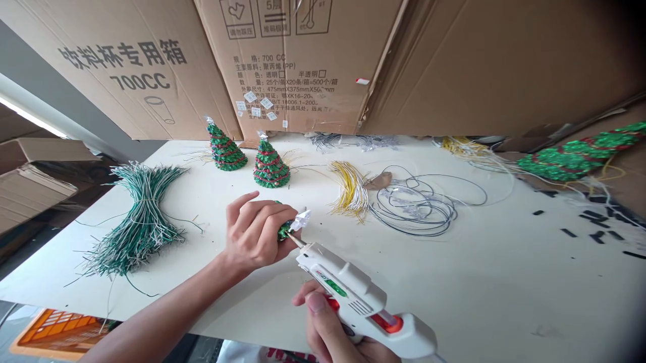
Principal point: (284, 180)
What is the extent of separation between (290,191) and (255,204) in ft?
0.730

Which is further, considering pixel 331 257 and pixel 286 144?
pixel 286 144

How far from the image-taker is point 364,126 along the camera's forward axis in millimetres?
454

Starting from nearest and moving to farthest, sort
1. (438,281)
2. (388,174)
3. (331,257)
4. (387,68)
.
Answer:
(331,257), (438,281), (387,68), (388,174)

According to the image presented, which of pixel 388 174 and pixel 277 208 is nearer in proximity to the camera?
pixel 277 208

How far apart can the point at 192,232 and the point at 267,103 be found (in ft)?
1.544

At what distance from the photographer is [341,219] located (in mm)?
346

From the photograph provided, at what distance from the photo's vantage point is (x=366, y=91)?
0.362 m

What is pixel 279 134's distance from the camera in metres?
0.593

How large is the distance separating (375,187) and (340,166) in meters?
0.117

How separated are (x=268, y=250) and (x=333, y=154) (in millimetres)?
426

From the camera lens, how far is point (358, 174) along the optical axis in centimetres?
43.5

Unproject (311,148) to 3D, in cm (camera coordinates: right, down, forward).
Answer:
(9.0, -14.0, 52.4)

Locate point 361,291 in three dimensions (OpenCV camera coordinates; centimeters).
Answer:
(6.0, 11.5, 12.3)

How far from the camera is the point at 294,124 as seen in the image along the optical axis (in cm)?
48.2

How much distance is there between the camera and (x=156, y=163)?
0.467 m

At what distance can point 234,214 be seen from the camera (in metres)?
0.198

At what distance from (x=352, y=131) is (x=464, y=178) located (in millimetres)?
326

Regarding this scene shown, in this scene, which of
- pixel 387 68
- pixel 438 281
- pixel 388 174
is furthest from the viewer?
pixel 388 174

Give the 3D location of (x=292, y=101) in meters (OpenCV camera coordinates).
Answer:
(0.021, -0.279, 0.422)

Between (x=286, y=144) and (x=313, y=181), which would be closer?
(x=313, y=181)

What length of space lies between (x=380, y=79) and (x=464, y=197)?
15.73 inches

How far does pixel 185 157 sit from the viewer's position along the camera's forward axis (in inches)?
20.10
